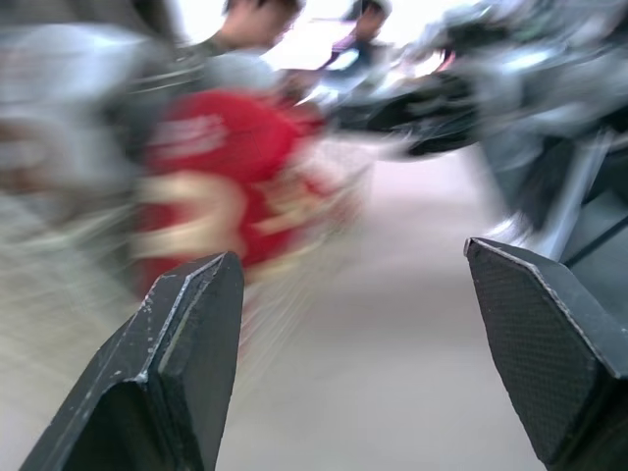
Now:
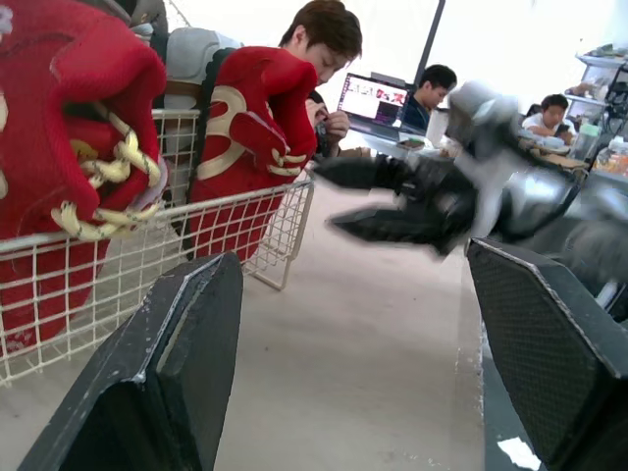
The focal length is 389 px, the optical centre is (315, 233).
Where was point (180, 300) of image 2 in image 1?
on the gripper
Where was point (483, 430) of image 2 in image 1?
hidden
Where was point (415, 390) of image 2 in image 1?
[477, 324]
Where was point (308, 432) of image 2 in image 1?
[418, 381]
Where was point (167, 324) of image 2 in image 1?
on the gripper
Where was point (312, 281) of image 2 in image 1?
[353, 256]
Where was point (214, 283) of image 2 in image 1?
on the gripper
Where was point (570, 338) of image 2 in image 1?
on the gripper
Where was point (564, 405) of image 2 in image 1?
on the gripper
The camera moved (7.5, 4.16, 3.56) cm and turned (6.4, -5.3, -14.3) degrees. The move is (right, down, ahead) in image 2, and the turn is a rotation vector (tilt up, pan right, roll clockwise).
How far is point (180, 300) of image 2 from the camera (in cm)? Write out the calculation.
Same point in image 1: it moves with the camera, so can't triangulate
Depth ≈ 6.8 cm
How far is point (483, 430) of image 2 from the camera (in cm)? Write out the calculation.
Same point in image 1: hidden, so can't triangulate
Depth ≈ 27.1 cm
